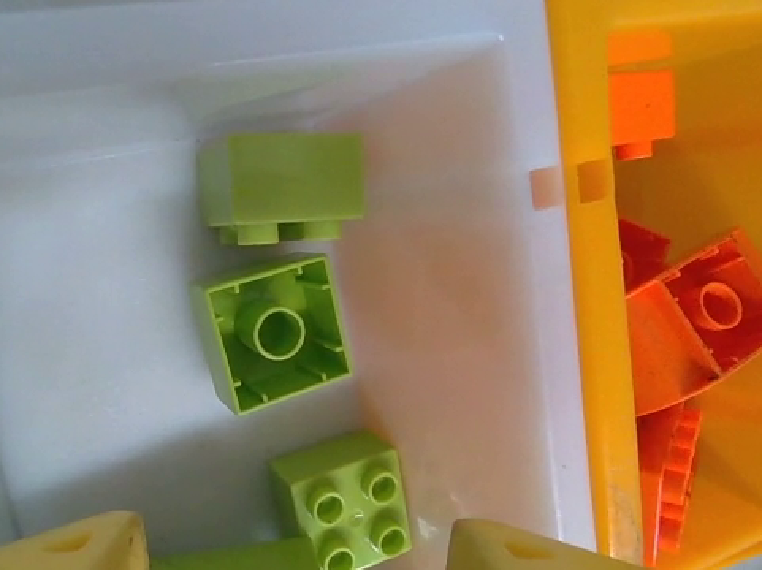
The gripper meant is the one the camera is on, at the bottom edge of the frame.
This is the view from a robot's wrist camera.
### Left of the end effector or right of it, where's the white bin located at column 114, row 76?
left

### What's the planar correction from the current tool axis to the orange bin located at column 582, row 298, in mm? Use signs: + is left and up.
-52, 26

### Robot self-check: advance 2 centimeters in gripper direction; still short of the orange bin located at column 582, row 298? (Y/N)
Y

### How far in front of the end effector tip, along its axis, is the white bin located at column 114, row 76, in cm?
2

